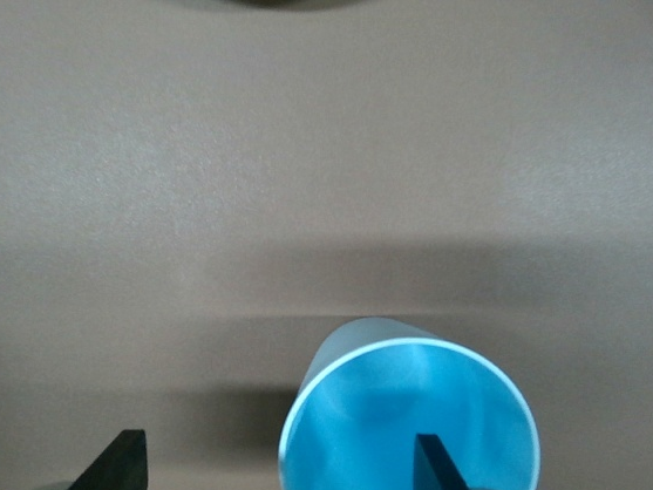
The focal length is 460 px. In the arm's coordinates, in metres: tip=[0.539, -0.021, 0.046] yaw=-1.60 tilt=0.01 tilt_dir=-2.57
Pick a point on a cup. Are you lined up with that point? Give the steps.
Cup: at (385, 381)
Spot straight below the gripper: (281, 458)
Error right in the image ≈ 0.046 m
Error up in the image ≈ 0.011 m
Image right, in the arm's axes = (cos(yaw), sin(yaw)) = (cos(-1.60), sin(-1.60)) = (-0.029, -1.000)
Image up, in the arm's axes = (-sin(yaw), cos(yaw)) = (1.000, -0.029)
Move = error right × image right + error up × image up = 0.046 × (-0.029, -1.000) + 0.011 × (1.000, -0.029) = (0.010, -0.046) m
New position = tip + move = (0.539, -0.021) + (0.010, -0.046) = (0.549, -0.067) m
Length of the move = √(0.010² + (-0.046)²) = 0.047 m
Lined up (within 0.02 m)? 0.047 ≥ 0.02, so no
